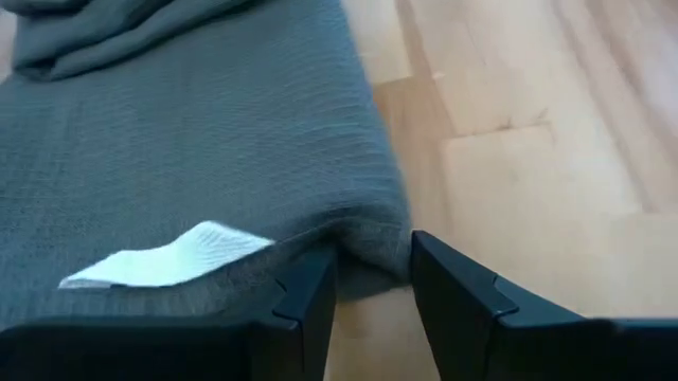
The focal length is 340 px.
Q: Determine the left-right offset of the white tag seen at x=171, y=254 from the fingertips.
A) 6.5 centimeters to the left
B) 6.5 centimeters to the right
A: A)
